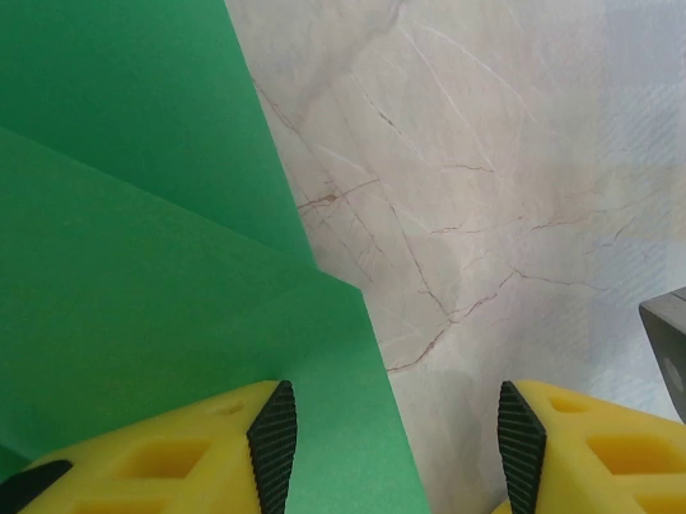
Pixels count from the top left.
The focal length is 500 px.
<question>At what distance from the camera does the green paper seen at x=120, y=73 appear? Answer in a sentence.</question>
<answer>The image puts the green paper seen at x=120, y=73 at a depth of 6.9 centimeters.</answer>
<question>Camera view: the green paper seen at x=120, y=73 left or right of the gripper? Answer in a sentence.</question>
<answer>The side of the gripper that the green paper seen at x=120, y=73 is on is the left.</answer>
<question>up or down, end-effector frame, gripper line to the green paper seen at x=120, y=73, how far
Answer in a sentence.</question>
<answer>In the eye-in-hand camera, the up/down gap between the gripper's aim and the green paper seen at x=120, y=73 is 6.0 centimeters up.</answer>
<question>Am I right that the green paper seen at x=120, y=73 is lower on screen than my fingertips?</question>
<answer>No.</answer>
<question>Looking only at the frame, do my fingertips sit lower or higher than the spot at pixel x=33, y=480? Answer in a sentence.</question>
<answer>In the frame, the fingertips appear higher than the spot at pixel x=33, y=480.</answer>
